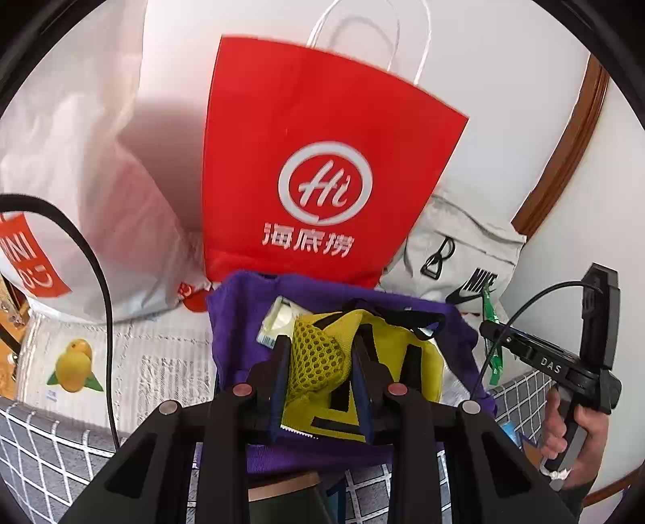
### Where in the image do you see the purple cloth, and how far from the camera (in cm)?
(238, 323), 24 centimetres

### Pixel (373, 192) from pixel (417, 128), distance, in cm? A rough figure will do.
8 centimetres

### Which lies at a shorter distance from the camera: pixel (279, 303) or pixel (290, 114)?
pixel (290, 114)

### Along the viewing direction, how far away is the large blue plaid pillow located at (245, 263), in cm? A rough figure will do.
I can't find the large blue plaid pillow in this picture.

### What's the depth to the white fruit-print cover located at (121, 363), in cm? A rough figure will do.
19 centimetres

